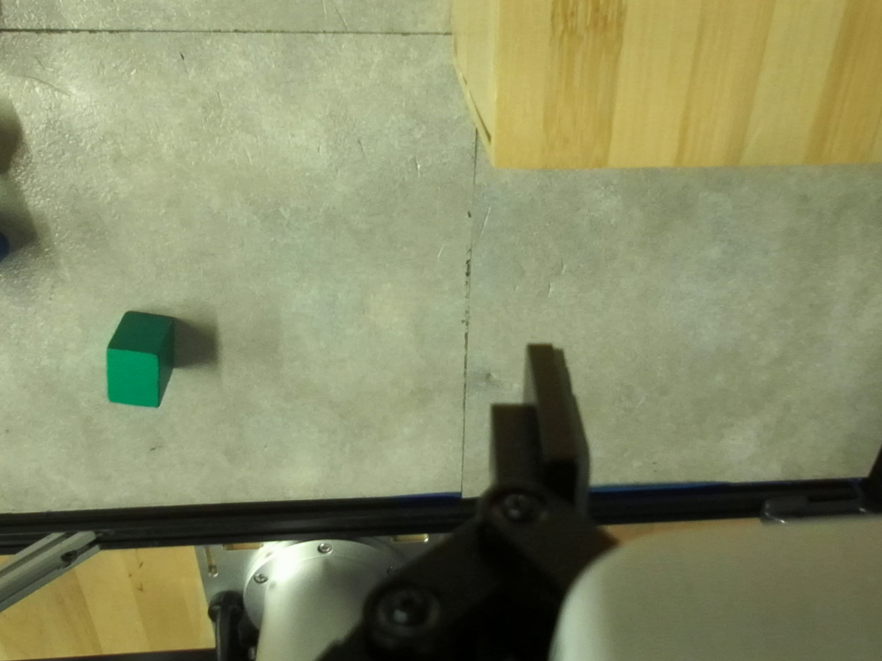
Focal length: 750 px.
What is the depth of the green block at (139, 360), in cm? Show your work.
Physical size ≈ 5.3 cm
Opposite edges: (133, 405), (146, 314)
Apparent size = √((146 − 133)² + (405 − 314)²) = 92 px
Distance from the camera = focal length × physical size ÷ apparent size = 750 × 5.3 ÷ 92 = 43.2 cm
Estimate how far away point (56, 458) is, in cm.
48.4
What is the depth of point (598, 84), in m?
0.227
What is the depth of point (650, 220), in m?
0.430
